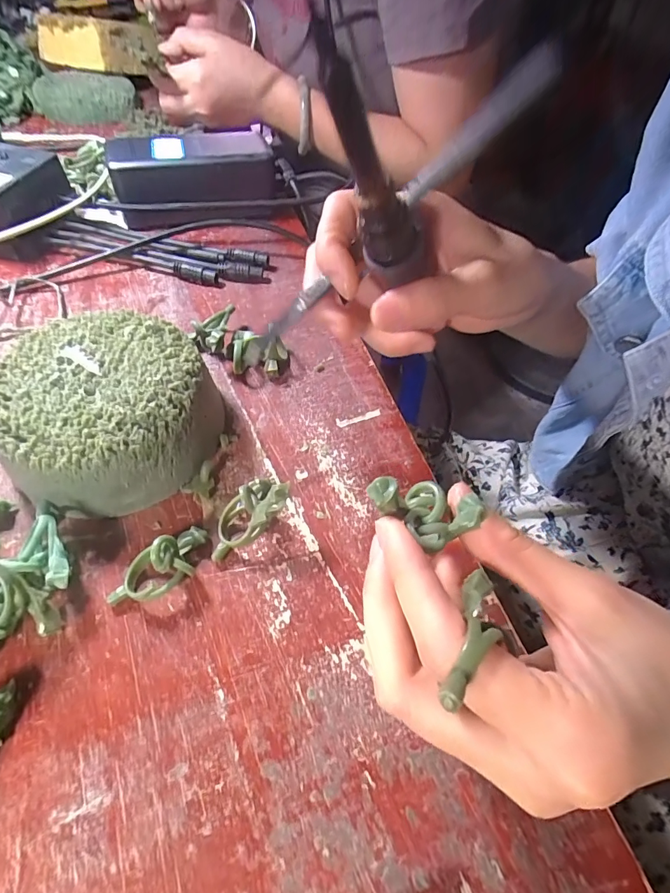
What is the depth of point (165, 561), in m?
0.18
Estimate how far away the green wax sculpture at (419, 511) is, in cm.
13.9
